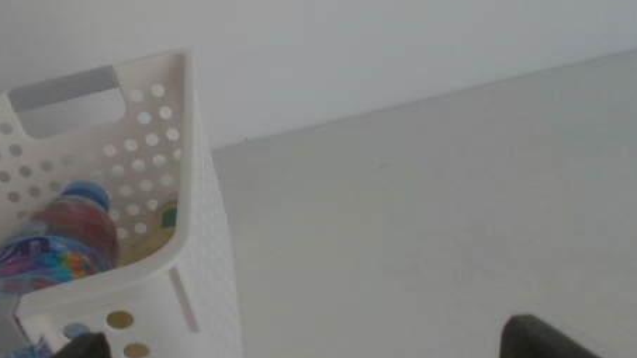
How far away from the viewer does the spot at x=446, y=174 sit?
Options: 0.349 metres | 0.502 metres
0.502 metres
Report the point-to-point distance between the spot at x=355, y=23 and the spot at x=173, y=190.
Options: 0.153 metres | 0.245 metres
0.245 metres
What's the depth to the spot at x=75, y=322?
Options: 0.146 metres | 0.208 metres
0.208 metres
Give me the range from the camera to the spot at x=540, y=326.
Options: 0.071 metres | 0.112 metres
0.112 metres
